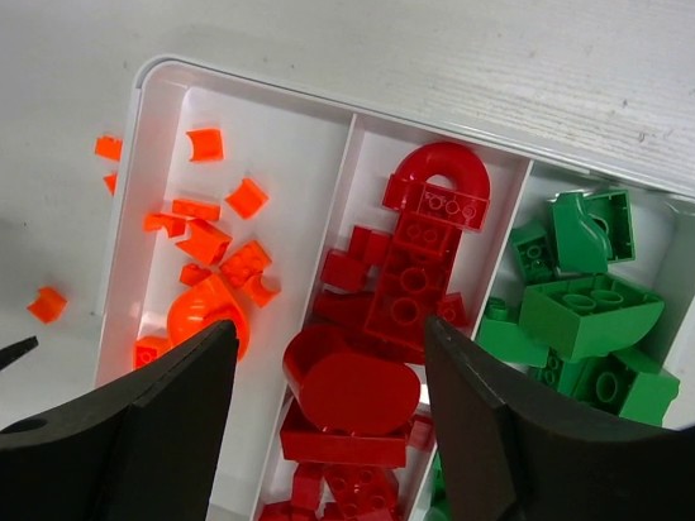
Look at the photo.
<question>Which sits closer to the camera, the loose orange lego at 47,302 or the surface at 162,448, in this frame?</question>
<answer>Pretty sure it's the surface at 162,448.</answer>
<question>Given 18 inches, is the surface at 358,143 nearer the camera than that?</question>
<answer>yes</answer>
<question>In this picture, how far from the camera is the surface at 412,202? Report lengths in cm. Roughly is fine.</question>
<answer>Roughly 24 centimeters.</answer>
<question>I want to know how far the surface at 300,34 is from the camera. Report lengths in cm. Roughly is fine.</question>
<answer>It's 26 centimeters away.</answer>
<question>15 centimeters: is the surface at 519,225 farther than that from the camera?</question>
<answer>yes</answer>
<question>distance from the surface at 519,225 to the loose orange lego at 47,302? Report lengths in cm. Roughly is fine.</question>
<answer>28 centimeters or so.</answer>
